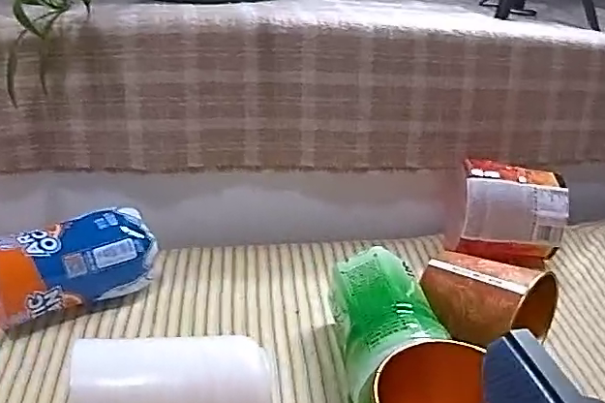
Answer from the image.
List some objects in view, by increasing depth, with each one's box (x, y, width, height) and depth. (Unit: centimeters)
1. orange metallic cup: [419, 251, 140, 96], 34.6 cm
2. red and white box: [445, 158, 125, 107], 44.3 cm

